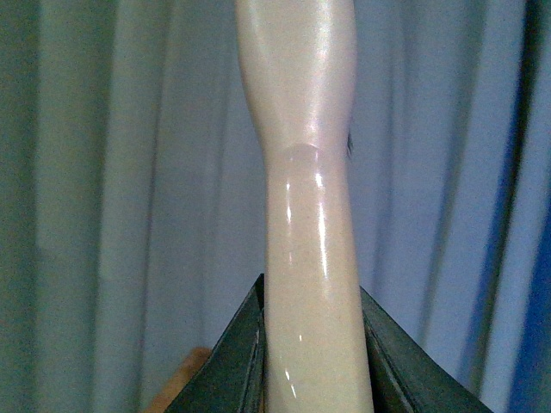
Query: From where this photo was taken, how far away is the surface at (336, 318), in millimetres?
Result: It's 74 mm away.
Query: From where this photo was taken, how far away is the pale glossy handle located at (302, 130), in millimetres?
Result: It's 89 mm away.
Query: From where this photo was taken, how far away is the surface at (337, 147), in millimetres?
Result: It's 90 mm away.
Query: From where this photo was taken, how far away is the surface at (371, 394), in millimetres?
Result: It's 73 mm away.
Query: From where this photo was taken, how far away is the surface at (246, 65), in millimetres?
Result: It's 101 mm away.
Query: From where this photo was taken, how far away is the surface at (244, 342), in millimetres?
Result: It's 72 mm away.
